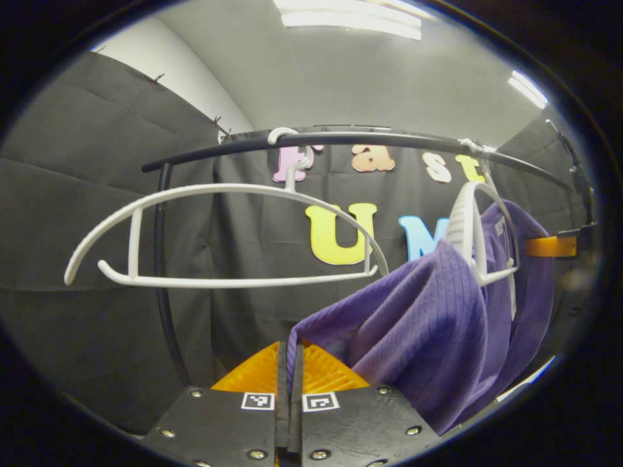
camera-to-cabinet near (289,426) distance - cabinet not visible
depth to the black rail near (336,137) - 21.9 centimetres
